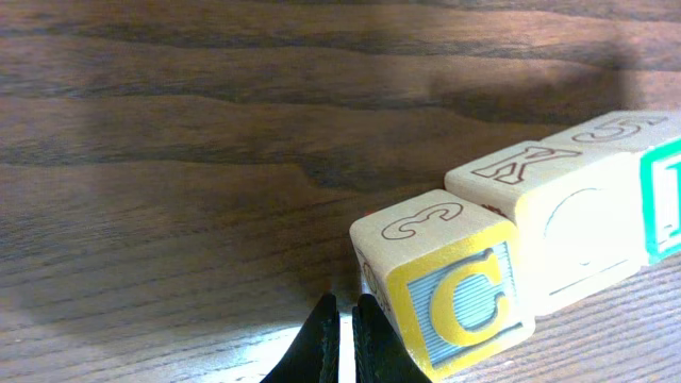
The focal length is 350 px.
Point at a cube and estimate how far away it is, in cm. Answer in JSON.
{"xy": [436, 246], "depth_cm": 6.9}
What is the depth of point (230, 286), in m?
0.09
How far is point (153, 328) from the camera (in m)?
0.09
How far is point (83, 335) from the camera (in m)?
0.09
